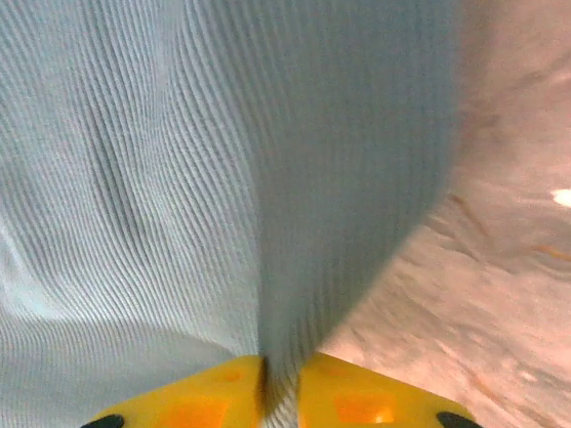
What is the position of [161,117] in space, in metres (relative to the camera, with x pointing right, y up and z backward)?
(-0.027, 0.021, -0.086)

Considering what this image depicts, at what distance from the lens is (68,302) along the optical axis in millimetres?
109

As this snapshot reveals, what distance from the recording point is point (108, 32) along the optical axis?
0.272 feet

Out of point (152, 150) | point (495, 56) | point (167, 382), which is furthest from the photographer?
point (167, 382)

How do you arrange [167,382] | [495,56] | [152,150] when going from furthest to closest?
[167,382] > [152,150] > [495,56]

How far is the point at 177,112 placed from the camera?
84mm

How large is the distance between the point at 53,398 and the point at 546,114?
6.06 inches

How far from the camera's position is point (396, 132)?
0.252 ft

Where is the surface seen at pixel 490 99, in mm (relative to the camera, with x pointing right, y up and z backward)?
(36, 20, -71)

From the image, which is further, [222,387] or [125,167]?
[125,167]

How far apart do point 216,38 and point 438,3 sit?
40 millimetres

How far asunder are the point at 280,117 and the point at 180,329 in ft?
0.207

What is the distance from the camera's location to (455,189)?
0.079 m

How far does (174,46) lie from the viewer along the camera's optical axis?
0.079m

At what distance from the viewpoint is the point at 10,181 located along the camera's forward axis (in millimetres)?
98

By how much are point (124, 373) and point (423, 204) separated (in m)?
0.098

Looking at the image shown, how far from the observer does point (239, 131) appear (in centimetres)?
8.3

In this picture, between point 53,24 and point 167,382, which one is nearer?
point 53,24

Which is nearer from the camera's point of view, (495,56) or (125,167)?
(495,56)

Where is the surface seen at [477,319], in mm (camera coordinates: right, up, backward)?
(43, -24, -89)

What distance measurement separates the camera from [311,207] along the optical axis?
87mm

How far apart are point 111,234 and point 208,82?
0.047m

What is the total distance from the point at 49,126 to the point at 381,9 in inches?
3.04
